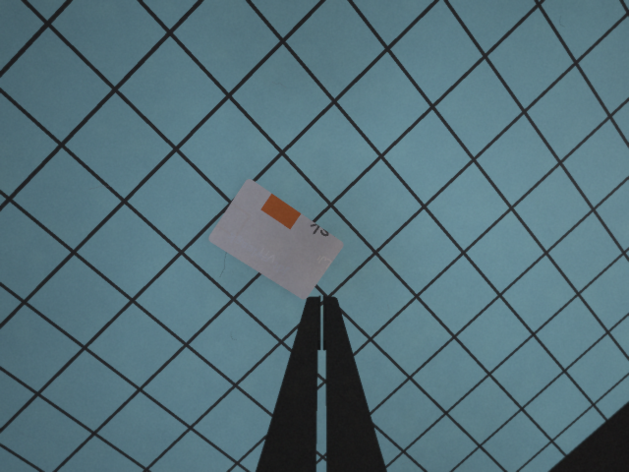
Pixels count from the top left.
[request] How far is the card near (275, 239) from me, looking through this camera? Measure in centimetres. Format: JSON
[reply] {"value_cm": 21.4}
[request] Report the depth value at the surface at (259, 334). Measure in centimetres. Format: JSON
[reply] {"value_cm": 22.6}
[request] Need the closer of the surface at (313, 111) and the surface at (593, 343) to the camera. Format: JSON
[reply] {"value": "surface at (313, 111)"}
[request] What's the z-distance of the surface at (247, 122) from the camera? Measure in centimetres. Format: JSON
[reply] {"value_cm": 20.0}
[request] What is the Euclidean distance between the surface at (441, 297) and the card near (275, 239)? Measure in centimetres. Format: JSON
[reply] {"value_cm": 14.2}
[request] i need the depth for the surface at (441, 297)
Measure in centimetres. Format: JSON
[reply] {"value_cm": 23.6}
